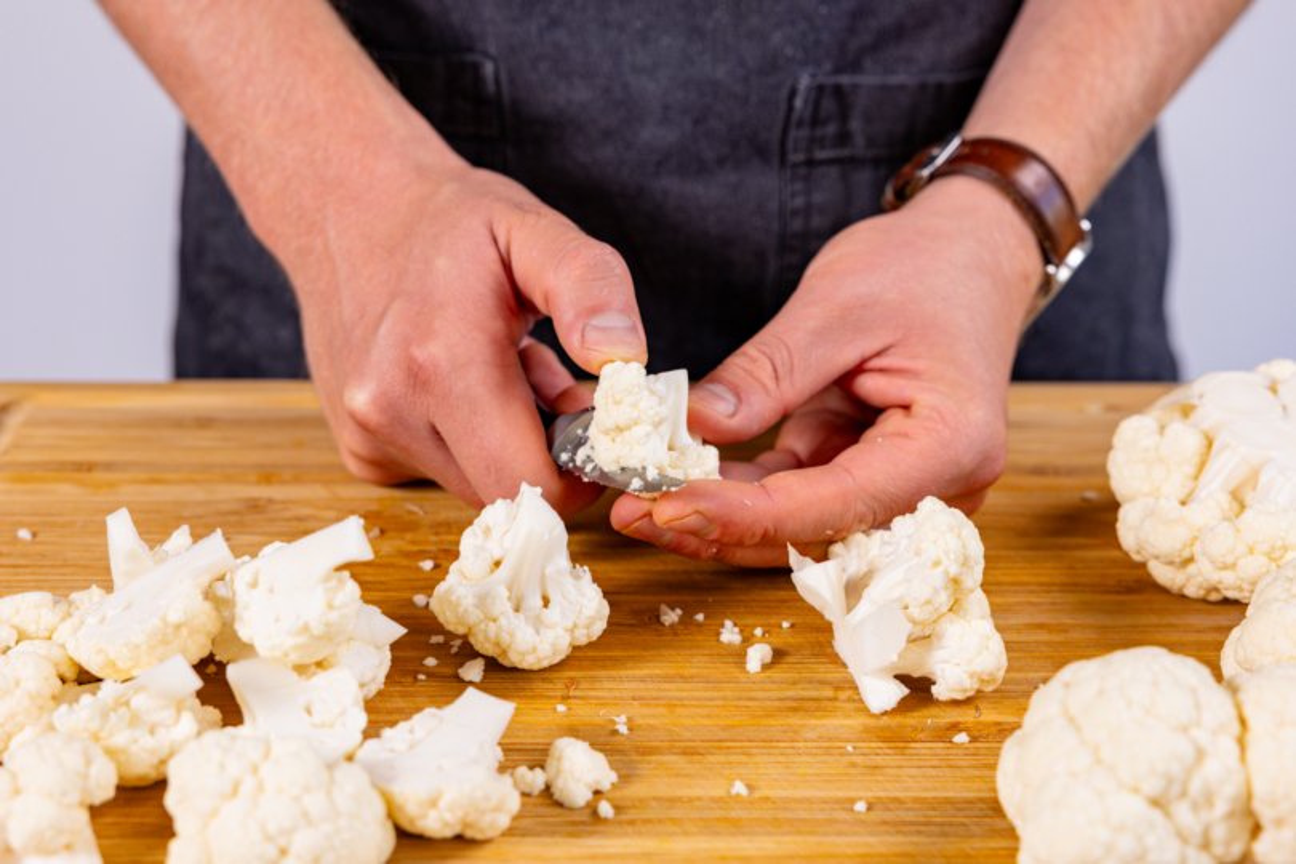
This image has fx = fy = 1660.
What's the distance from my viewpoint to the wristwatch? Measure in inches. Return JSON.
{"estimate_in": 22.3}
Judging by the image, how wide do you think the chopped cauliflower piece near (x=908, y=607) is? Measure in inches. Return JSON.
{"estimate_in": 2.3}
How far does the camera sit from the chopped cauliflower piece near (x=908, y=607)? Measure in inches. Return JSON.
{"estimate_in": 17.9}
